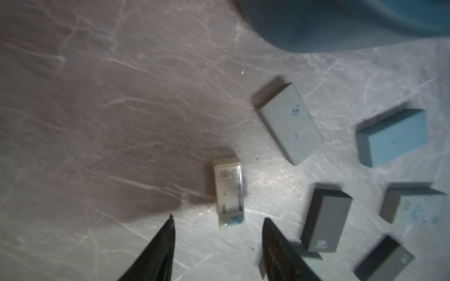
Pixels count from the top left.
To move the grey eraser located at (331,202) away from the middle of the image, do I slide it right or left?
right
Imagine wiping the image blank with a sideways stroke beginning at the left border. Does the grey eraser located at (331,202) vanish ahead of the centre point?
no
